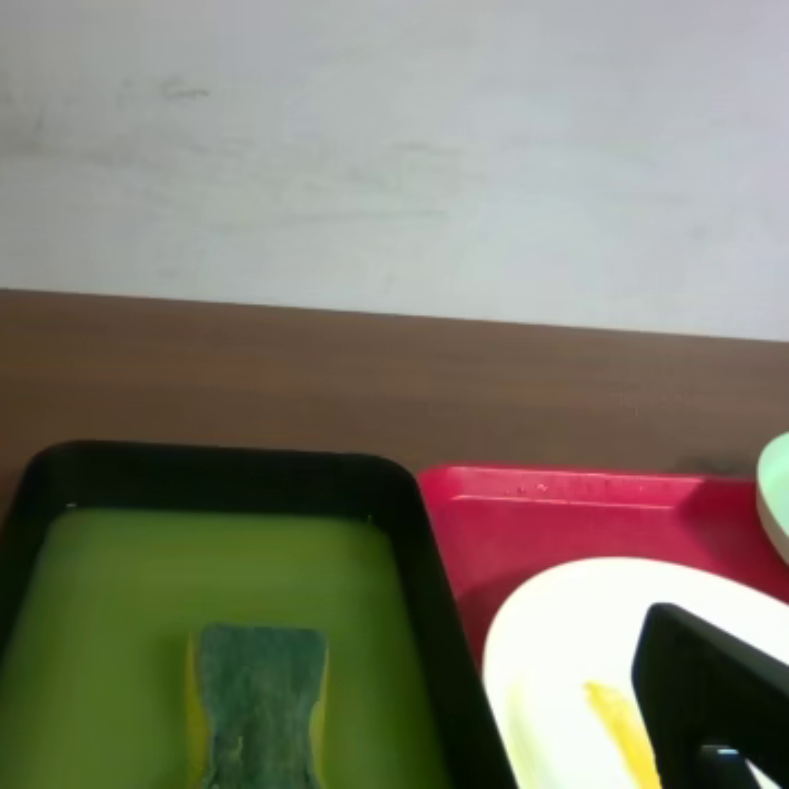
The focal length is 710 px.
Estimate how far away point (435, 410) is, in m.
0.496
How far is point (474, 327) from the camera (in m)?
0.625
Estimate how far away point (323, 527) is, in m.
0.368
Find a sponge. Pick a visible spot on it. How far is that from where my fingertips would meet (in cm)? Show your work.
Where the fingertips would meet: at (284, 647), depth: about 9.5 cm
Sponge: at (257, 667), depth: about 26.0 cm
Ahead = object depth - fingertip depth = 26.0 - 9.5 = 16.5 cm
Right of the fingertips: about -1.2 cm
Down from the fingertips: about 6.5 cm
Straight-line distance = sqrt(ahead^2 + right^2 + down^2) = sqrt(16.5^2 + (-1.2)^2 + 6.5^2) = 17.8 cm
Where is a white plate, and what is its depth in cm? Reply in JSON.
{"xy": [564, 632], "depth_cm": 31.8}
